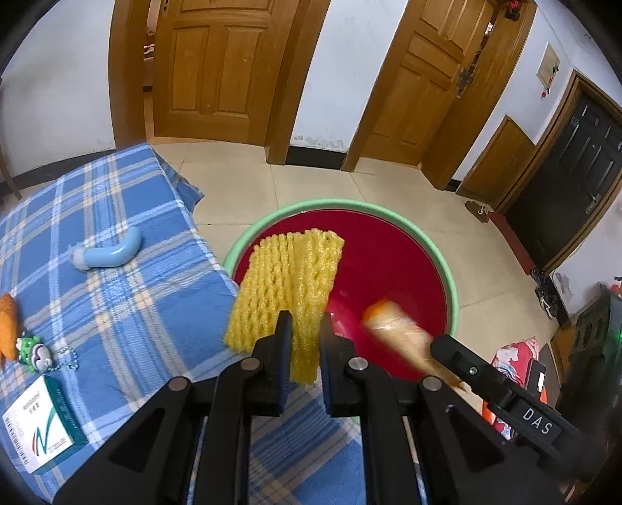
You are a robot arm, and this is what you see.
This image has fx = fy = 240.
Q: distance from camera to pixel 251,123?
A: 124.1cm
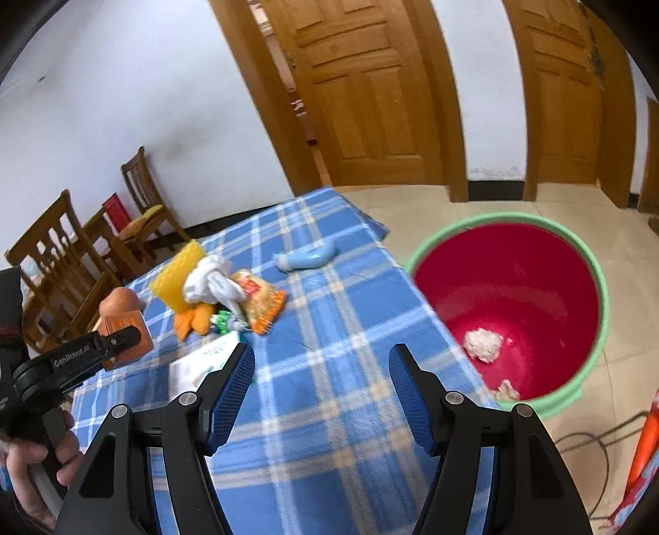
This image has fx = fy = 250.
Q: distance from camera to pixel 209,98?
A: 104.1cm
